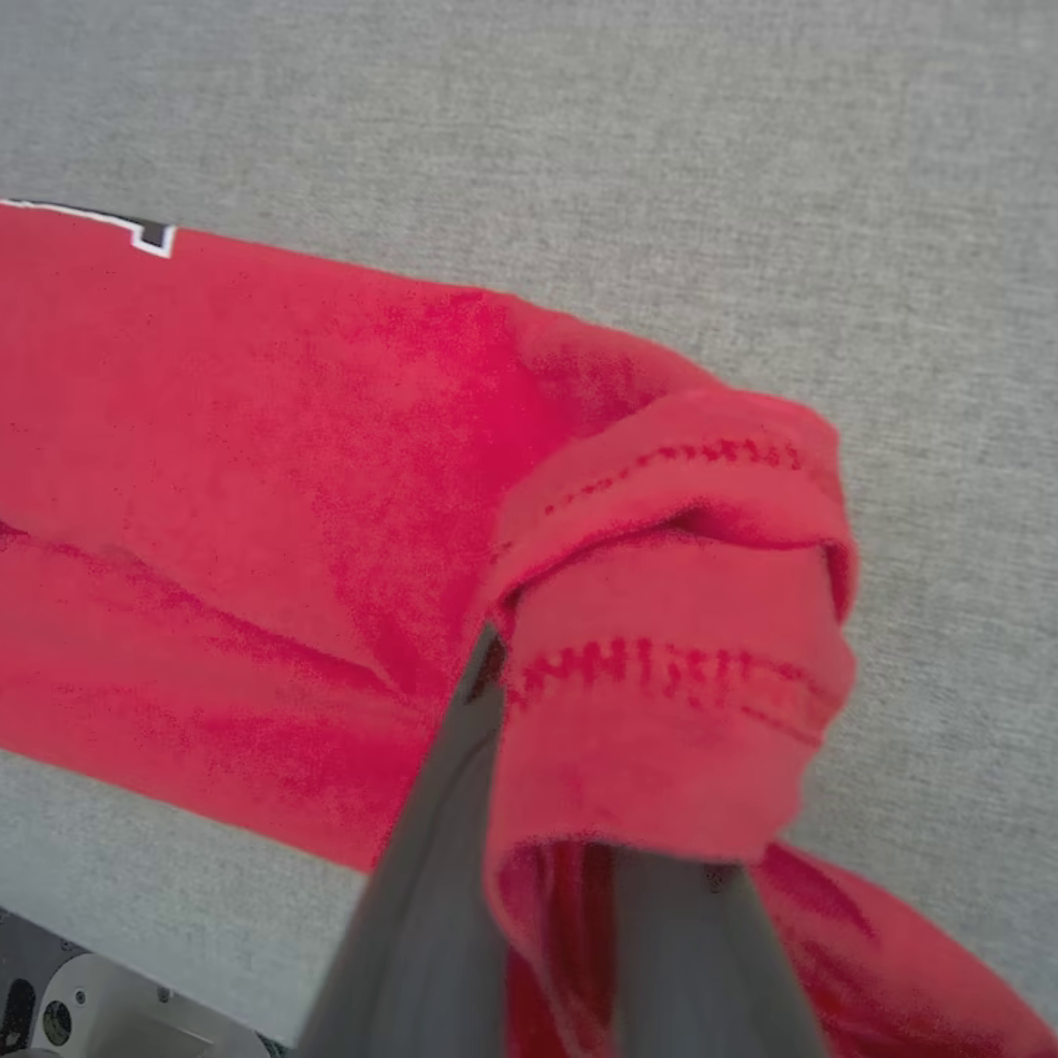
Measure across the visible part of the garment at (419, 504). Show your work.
Real span ≈ 14.4 cm
Edge pixels: (277, 838), (508, 298)
Apparent span = sqrt((508 - 277)^2 + (838 - 298)^2) = 587 px
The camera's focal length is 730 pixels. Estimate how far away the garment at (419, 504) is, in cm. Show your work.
Distance = focal length * real span / apparent span = 730 * 14.4 / 587 = 17.9 cm
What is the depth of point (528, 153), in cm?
17.1
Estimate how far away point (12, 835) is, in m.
0.215
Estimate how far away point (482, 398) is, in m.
0.165
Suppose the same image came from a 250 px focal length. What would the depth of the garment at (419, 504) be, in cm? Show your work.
Distance = focal length * real span / apparent span = 250 * 14.4 / 587 = 6.1 cm
